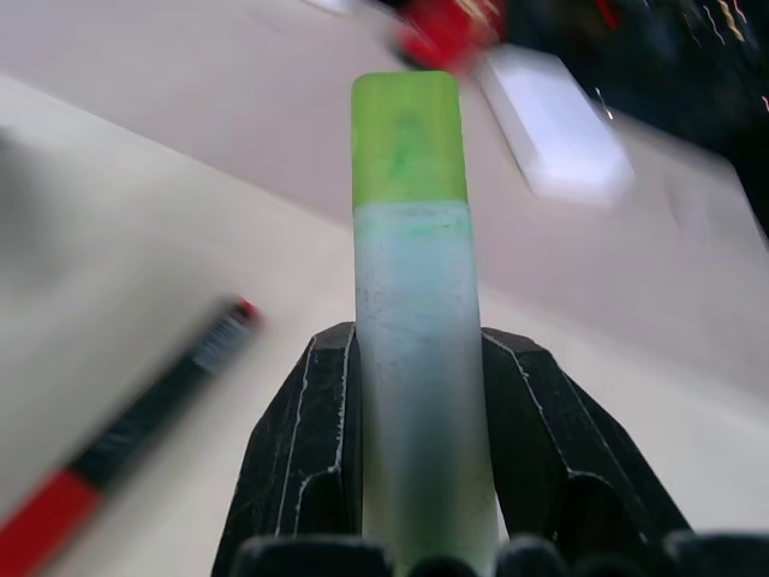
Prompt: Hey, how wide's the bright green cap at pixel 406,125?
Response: 2.3 cm

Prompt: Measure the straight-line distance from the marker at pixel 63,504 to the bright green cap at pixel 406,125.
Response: 16.6 cm

